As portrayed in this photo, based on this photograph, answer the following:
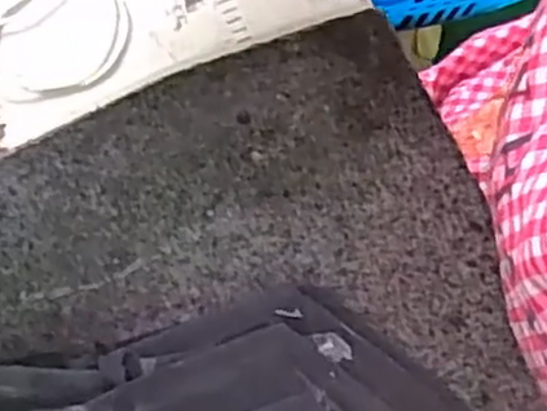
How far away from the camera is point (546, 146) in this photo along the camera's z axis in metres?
0.235

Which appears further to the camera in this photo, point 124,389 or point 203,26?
point 203,26

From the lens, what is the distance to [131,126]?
33.7 centimetres

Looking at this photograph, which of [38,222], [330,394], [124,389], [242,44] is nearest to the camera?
[124,389]

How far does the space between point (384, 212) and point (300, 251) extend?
3.6 cm

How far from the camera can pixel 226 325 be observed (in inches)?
11.78

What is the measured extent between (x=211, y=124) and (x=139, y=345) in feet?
0.324

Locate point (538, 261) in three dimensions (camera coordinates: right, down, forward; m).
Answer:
(0.064, 0.013, 0.211)

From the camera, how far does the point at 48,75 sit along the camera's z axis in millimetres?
356

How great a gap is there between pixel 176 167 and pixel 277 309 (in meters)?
0.069

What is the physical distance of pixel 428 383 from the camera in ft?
1.036

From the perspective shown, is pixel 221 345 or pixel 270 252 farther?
pixel 270 252

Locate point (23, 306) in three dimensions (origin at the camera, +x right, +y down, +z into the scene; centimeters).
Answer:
(-9.3, 3.8, 31.9)

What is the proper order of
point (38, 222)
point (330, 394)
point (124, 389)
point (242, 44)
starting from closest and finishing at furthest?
point (124, 389), point (330, 394), point (38, 222), point (242, 44)

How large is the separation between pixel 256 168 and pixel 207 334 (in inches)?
2.87

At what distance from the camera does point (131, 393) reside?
268 millimetres

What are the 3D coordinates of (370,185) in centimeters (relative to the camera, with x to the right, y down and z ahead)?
(3.8, -0.8, 33.7)

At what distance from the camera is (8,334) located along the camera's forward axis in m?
0.317

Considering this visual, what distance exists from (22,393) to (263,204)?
0.367 feet

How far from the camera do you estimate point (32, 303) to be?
0.320m

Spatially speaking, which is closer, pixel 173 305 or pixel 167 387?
pixel 167 387

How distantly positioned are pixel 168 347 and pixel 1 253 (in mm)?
83

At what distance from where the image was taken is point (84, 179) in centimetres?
33.1
